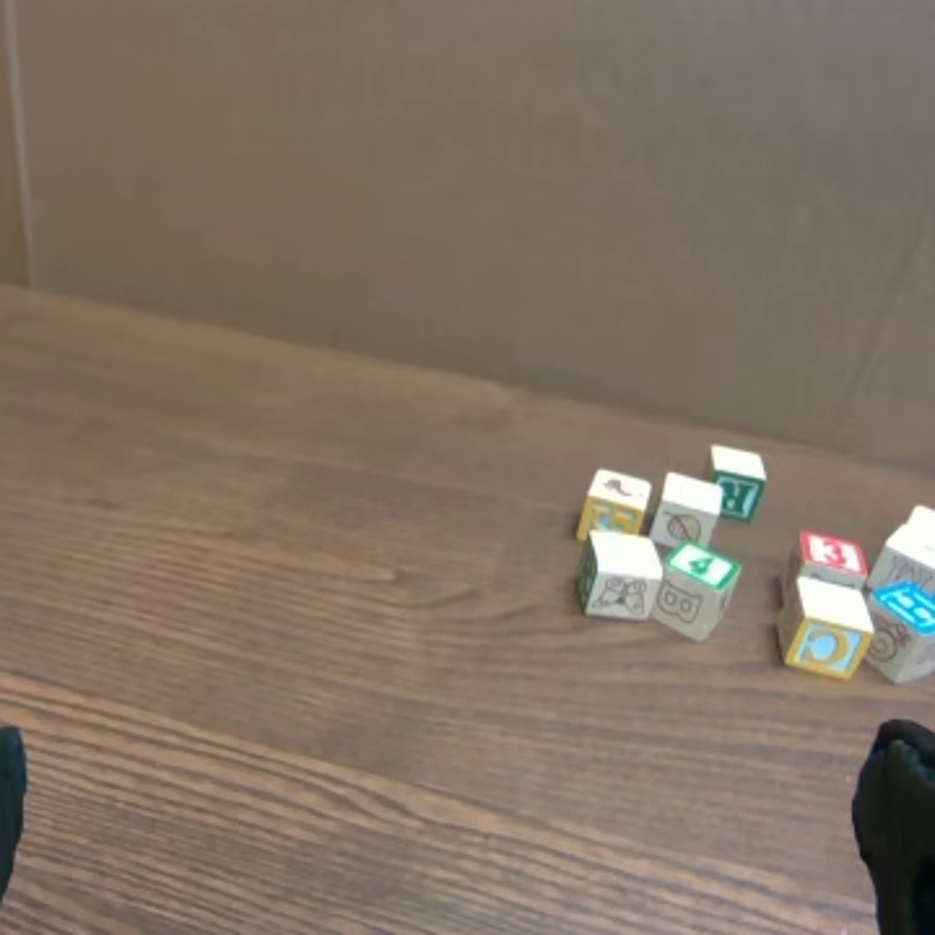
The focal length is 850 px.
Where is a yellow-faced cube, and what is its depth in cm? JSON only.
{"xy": [824, 627], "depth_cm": 37.2}
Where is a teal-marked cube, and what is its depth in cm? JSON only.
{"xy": [736, 466], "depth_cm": 48.8}
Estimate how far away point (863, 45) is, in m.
0.49
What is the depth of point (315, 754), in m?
0.31
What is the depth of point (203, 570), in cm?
39.3
